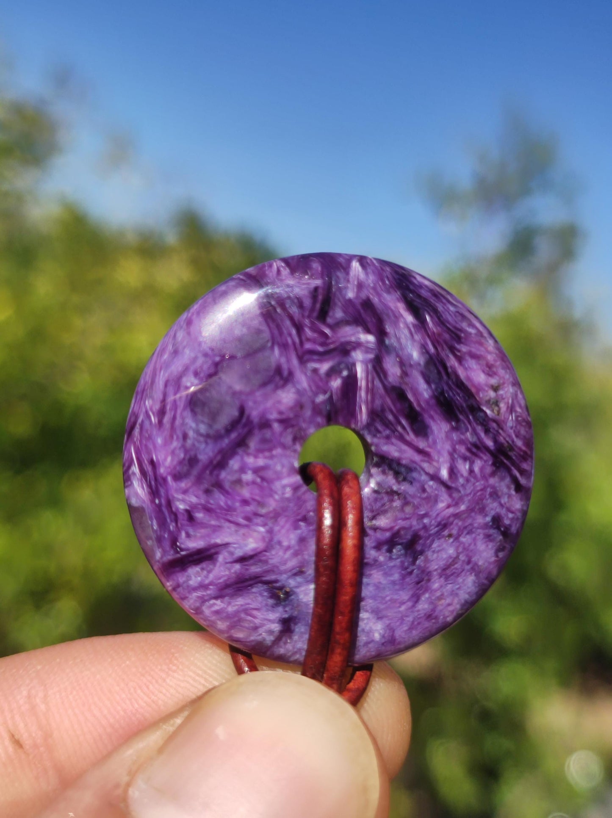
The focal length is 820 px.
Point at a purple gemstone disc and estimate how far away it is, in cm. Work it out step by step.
Position in the image: (297, 390)
Edge pixels: (127, 479), (529, 423)
Span in pixels = sqrt((529 - 127)^2 + (479 - 423)^2) = 406 px
Physical span ≈ 3.5 cm
Depth = focal length * physical span / span in pixels = 820 * 3.5 / 406 = 7.1 cm
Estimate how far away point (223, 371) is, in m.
0.069
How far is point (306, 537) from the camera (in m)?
0.069
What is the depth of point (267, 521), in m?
0.069
